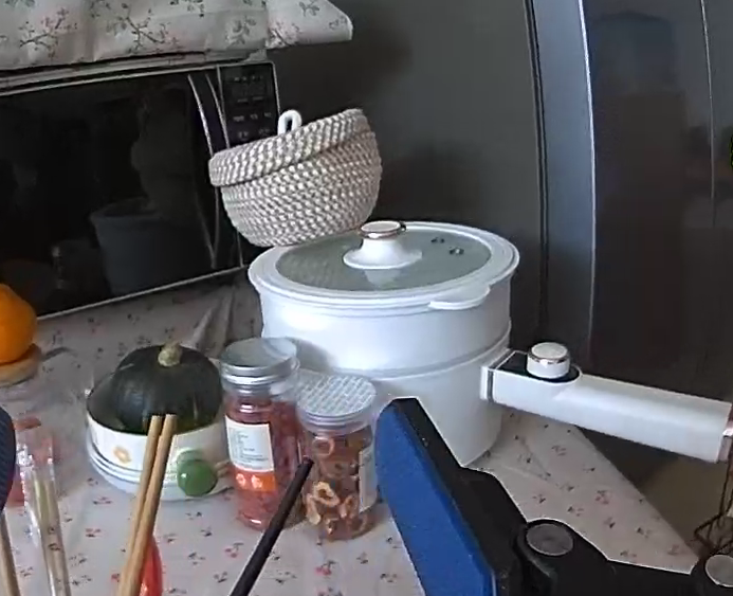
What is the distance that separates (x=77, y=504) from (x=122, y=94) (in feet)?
1.352

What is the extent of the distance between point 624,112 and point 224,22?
0.458 metres

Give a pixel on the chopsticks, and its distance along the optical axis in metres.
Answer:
[131,569], 0.226 metres

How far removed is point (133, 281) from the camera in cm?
68.6

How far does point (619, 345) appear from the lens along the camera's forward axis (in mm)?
761

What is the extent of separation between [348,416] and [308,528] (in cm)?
11.7

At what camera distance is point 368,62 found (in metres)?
0.862

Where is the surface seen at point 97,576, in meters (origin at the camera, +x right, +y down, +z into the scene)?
(-0.187, 0.213, 0.425)

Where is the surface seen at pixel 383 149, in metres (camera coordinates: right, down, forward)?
(0.027, -0.201, 0.886)

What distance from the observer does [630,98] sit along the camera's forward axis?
68.9cm

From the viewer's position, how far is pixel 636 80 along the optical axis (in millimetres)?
693

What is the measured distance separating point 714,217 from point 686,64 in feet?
0.871

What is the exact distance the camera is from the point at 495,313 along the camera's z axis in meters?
0.517

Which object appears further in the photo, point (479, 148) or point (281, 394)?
point (479, 148)

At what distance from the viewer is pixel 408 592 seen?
42.4cm

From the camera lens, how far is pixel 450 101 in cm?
77.2

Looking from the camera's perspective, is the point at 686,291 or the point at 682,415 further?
the point at 686,291

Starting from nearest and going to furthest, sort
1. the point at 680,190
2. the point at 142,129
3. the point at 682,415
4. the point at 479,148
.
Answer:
the point at 682,415
the point at 142,129
the point at 479,148
the point at 680,190
